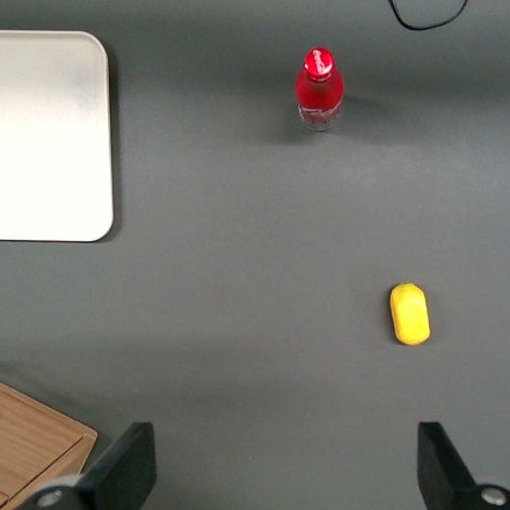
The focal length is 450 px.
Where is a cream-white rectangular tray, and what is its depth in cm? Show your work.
Pixel: (21, 109)
Edges: (23, 31), (23, 239)
Apparent size = 239 - 31 = 208 px
Actual size ~ 26.9 cm
Depth = focal length * actual size / apparent size = 450 * 26.9 / 208 = 58.2 cm
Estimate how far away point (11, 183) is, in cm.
59.8
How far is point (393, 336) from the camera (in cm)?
61.4
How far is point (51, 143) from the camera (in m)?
0.59
